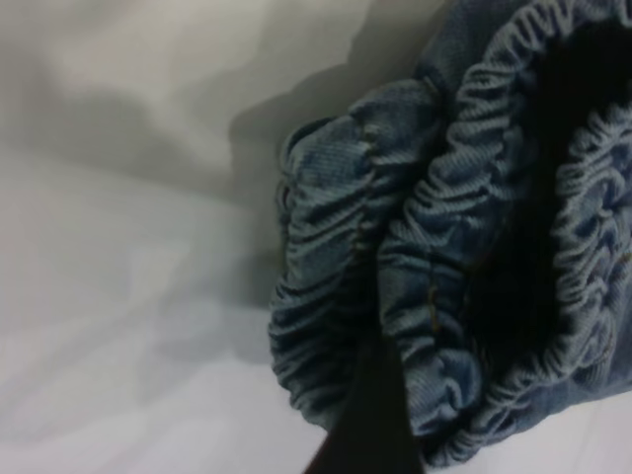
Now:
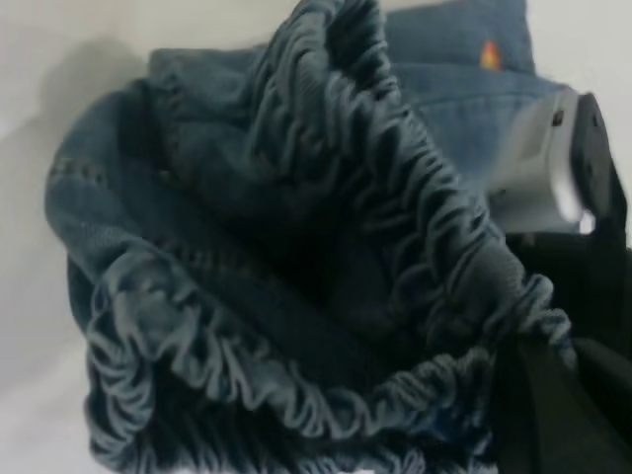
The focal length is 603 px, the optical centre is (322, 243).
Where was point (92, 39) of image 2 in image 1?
out of view
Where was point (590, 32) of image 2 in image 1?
out of view
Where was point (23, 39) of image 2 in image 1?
out of view
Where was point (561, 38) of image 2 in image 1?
out of view
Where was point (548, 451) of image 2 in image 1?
on the gripper
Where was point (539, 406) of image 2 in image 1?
on the gripper
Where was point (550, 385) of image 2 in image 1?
on the gripper
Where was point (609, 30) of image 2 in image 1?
out of view
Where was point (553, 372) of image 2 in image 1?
on the gripper
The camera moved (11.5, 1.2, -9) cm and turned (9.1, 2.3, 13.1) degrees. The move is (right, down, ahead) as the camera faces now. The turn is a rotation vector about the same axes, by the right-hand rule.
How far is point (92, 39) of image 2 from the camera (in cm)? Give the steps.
In image 1: out of view, so can't triangulate
Estimated depth ≈ 25.9 cm
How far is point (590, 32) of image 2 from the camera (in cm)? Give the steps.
In image 1: out of view, so can't triangulate
Estimated depth ≈ 55.5 cm
